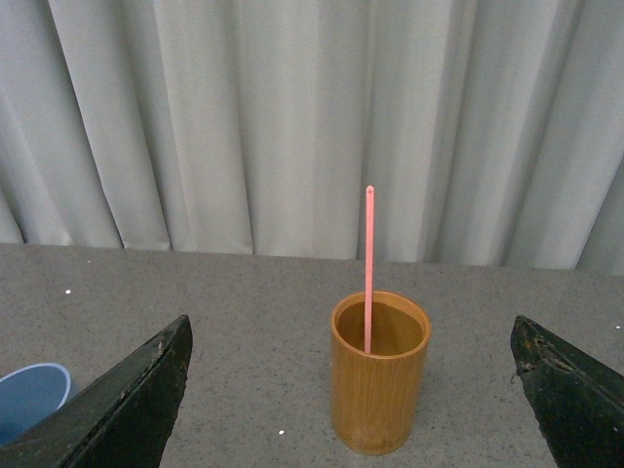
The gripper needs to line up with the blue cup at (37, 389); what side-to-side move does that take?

226 millimetres left.

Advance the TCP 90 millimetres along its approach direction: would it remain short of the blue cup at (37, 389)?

yes

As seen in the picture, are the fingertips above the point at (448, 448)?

Yes.

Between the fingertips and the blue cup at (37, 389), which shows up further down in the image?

The blue cup at (37, 389).

